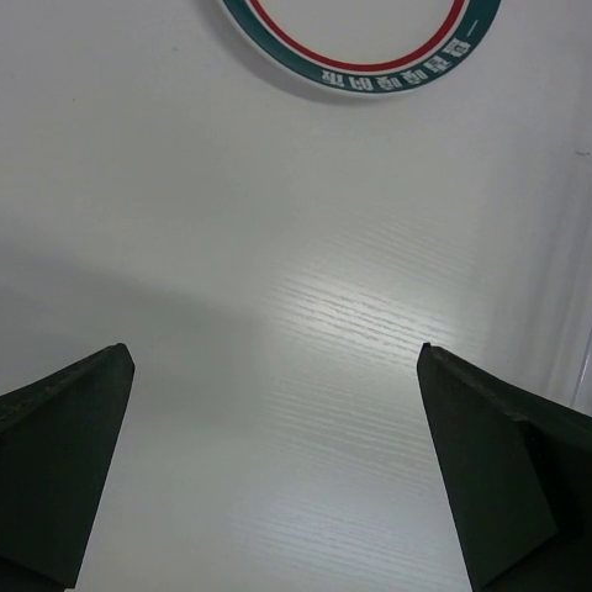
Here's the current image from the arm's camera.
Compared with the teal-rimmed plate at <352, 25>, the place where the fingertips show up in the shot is lower.
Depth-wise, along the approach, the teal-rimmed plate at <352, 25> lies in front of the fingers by 9.9 inches.
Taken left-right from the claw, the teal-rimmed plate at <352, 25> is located 1.8 inches to the right.
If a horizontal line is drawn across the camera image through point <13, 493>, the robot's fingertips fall above it.
